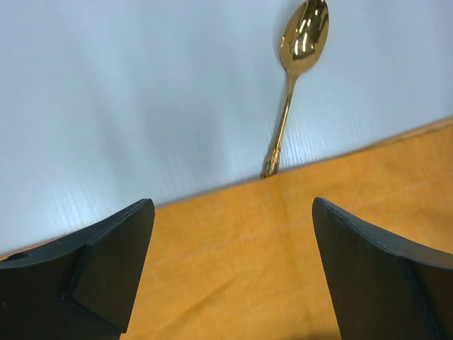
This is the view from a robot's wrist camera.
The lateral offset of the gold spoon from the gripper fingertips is 0.052 m to the right.
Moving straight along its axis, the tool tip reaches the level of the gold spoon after 0.121 m.
